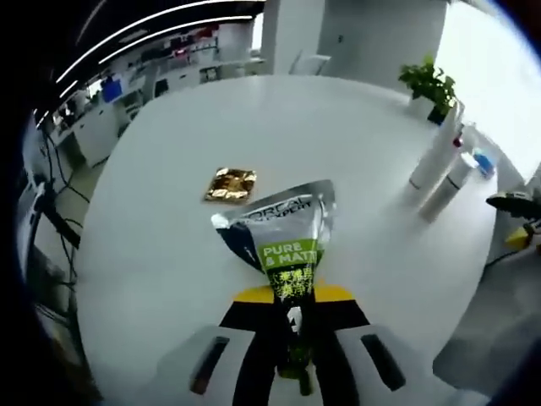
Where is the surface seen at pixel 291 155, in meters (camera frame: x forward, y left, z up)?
(0.298, -0.005, 0.090)

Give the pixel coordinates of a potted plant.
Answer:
(429, 85)

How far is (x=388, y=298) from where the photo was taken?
160 mm

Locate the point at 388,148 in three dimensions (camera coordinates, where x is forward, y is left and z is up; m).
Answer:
(0.362, -0.238, 0.142)

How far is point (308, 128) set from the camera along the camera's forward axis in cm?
36.9

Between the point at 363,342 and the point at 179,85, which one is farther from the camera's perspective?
the point at 179,85

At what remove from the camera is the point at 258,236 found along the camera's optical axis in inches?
4.94

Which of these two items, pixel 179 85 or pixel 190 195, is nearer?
pixel 190 195

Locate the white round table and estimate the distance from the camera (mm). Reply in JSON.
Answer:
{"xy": [169, 254], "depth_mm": 170}

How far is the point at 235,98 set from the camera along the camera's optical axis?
491mm

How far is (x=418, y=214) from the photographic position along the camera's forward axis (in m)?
0.240

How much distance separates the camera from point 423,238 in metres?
0.211

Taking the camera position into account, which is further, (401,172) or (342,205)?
(401,172)

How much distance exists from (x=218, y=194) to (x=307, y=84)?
750 mm

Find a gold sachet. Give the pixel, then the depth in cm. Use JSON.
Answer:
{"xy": [230, 184], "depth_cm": 24.1}

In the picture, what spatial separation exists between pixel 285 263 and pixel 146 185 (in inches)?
10.94

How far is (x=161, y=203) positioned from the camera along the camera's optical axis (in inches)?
8.38

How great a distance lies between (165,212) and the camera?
20.4 centimetres

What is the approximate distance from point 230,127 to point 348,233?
323 millimetres

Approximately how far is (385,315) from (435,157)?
0.217m
